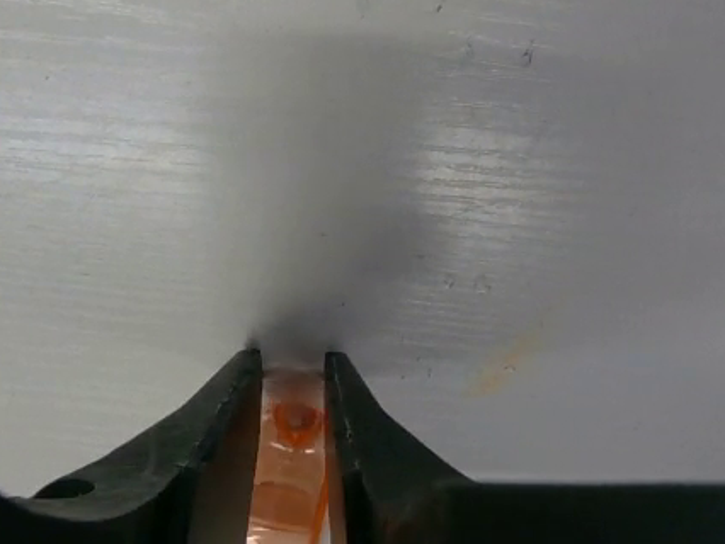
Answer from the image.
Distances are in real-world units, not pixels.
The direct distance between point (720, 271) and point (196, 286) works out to 10.4 centimeters.
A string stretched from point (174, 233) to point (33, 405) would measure 6.4 centimeters.
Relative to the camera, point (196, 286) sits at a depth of 13.4 centimeters.
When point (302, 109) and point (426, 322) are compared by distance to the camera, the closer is point (302, 109).
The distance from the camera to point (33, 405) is 15.3 centimeters.
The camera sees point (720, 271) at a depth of 13.6 centimeters.
